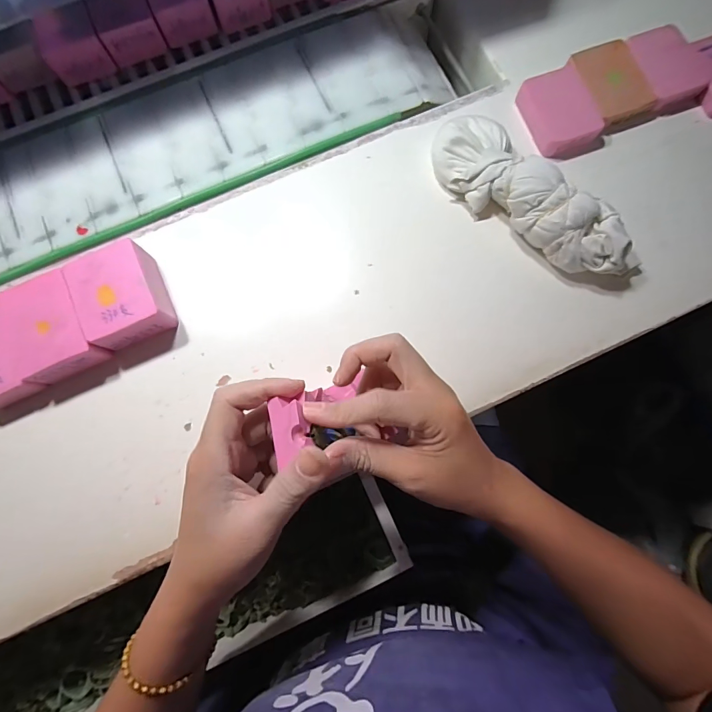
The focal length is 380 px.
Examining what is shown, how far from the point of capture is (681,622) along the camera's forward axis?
0.24 metres

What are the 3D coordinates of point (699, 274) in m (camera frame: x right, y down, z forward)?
(0.290, -0.069, 0.324)

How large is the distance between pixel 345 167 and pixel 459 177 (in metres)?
0.10

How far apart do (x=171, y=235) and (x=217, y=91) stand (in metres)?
0.14

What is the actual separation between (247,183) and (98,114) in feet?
0.50

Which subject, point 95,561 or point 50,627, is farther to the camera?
point 50,627

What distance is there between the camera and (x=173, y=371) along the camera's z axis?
307 mm

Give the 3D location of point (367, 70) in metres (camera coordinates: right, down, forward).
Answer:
(0.011, -0.261, 0.350)

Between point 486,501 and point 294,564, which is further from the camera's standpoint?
point 294,564

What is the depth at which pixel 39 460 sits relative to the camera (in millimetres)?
297

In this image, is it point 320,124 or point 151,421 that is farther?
point 320,124

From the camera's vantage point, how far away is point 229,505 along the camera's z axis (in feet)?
0.68

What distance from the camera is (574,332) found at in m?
0.32

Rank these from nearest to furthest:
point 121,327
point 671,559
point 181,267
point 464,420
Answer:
point 464,420, point 121,327, point 181,267, point 671,559

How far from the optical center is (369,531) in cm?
36.1

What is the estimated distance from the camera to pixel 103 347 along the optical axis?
0.29 m

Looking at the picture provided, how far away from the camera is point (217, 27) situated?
1.177 ft

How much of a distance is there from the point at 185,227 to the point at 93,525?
9.71 inches

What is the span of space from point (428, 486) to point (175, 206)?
301 mm

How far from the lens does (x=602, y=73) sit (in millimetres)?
344

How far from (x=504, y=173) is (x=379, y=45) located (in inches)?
7.18

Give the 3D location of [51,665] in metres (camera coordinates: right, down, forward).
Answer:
(-0.269, 0.273, 0.339)

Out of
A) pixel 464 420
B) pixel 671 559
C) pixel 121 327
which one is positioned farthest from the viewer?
pixel 671 559
